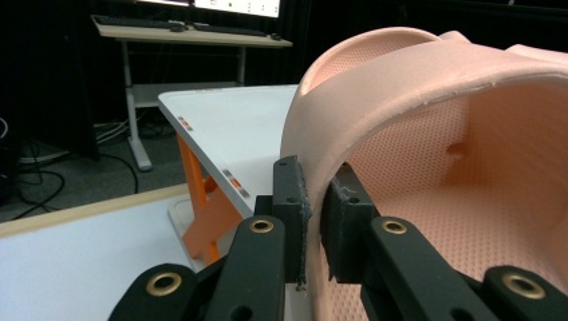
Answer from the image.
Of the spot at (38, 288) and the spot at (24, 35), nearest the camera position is the spot at (38, 288).
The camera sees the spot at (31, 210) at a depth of 51 inches.
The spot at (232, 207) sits 9 inches from the camera.
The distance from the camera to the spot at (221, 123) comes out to 11 inches.
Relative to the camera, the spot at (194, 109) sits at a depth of 12 inches.
